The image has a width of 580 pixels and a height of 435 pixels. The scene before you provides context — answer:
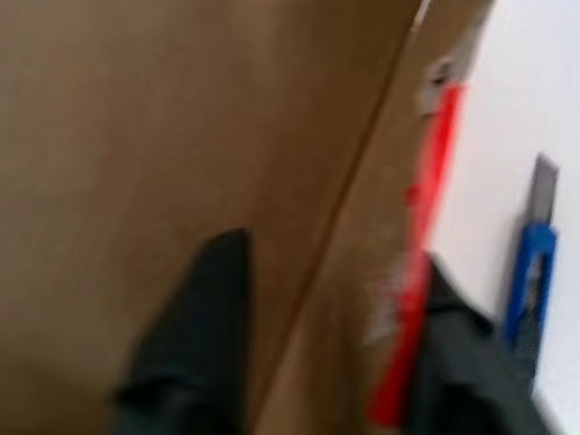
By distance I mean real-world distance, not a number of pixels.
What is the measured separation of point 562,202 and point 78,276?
0.183m

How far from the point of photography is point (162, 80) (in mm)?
114

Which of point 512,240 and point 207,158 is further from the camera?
point 512,240

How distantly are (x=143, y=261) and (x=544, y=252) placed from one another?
0.153 metres

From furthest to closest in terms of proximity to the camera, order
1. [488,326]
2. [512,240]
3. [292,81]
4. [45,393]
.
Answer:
[512,240]
[292,81]
[45,393]
[488,326]

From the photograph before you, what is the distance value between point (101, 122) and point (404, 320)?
0.083 meters

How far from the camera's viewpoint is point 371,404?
0.066 m

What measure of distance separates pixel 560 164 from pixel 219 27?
15.2 centimetres

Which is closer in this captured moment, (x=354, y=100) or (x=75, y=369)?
(x=75, y=369)

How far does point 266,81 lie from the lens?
4.98 inches

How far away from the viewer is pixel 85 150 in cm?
10.6

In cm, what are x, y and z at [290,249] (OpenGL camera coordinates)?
(0.0, -0.9, -12.3)

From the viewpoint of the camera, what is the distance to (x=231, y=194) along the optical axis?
0.394 feet

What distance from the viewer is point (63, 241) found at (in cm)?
10.5

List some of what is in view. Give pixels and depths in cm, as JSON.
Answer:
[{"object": "blue cutter", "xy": [529, 272], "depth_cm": 18.0}]

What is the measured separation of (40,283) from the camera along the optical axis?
0.103 m

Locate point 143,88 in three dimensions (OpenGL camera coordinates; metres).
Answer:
(-0.037, 0.032, -0.112)

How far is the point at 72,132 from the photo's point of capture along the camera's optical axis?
4.15 inches
